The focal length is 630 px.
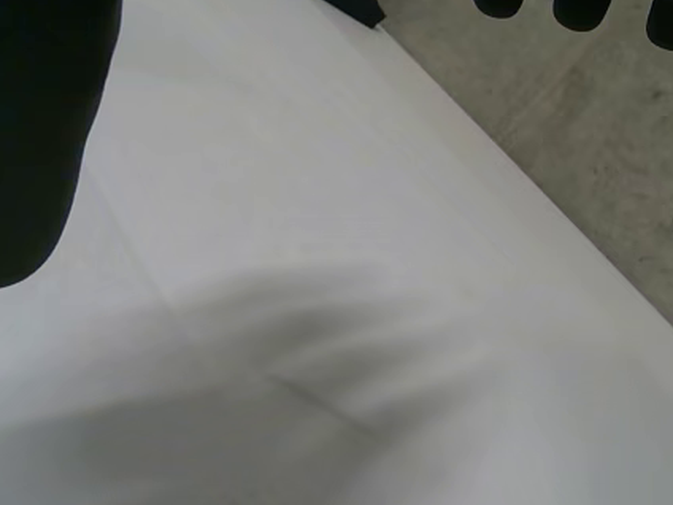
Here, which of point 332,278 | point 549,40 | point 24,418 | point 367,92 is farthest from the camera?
point 549,40

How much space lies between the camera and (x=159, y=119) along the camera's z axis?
29.7 centimetres

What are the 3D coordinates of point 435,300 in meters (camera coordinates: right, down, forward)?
(0.053, 0.026, 0.330)

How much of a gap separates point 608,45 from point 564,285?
0.308 metres

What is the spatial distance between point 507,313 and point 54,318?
0.262 metres

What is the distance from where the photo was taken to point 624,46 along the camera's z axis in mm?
622

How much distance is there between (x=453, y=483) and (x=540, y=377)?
0.125 metres

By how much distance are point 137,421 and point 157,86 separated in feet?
0.645

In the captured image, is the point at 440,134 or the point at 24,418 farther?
the point at 440,134

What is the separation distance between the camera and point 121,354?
0.191 meters

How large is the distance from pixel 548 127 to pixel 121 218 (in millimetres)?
558

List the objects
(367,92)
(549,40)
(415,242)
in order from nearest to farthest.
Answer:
(415,242), (367,92), (549,40)

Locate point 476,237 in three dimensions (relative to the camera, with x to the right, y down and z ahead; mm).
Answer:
(100, -11, 436)

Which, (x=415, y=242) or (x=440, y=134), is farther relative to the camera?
(x=440, y=134)

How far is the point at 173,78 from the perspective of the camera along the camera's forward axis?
0.337 m

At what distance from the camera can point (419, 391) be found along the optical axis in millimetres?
264

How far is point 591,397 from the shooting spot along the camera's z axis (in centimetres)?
35.7

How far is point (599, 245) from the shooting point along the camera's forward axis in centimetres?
64.6

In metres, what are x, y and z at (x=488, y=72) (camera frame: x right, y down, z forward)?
(0.179, -0.212, 0.720)

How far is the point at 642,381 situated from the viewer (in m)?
0.427

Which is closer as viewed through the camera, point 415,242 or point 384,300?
point 384,300

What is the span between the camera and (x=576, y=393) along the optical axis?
1.151 feet

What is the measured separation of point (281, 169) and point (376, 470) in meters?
0.174
